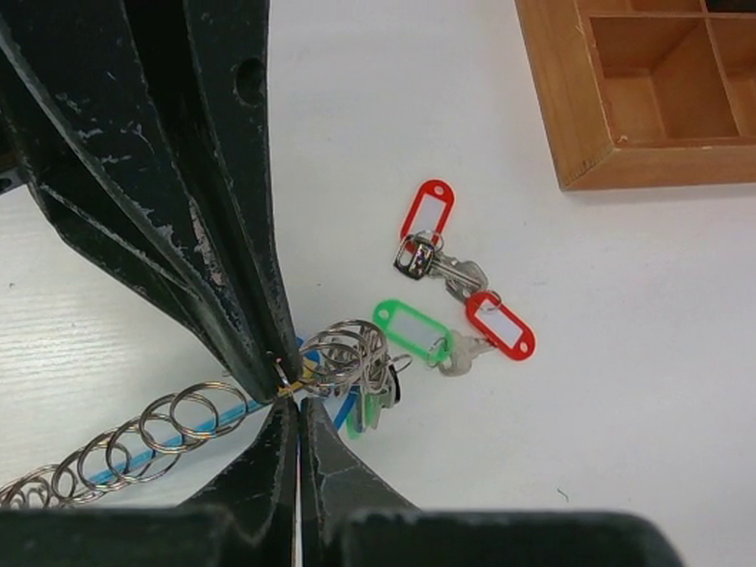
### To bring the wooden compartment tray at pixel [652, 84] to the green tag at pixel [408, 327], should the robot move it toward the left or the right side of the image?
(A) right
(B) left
(B)

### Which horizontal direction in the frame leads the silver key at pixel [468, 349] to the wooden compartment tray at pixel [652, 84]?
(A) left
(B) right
(B)

